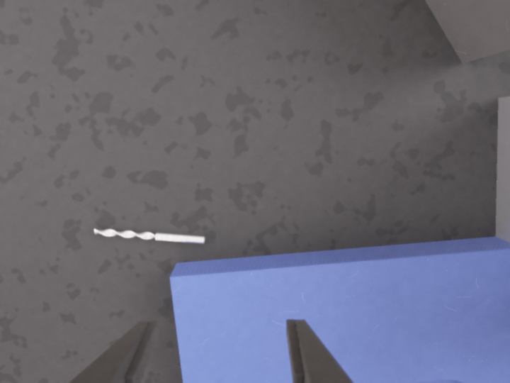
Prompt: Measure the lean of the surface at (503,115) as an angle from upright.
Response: 0 deg

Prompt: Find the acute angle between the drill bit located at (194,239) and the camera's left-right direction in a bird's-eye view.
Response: 5 deg

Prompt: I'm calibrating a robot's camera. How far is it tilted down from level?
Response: 80 deg

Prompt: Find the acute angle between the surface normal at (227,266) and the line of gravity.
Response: 90 deg

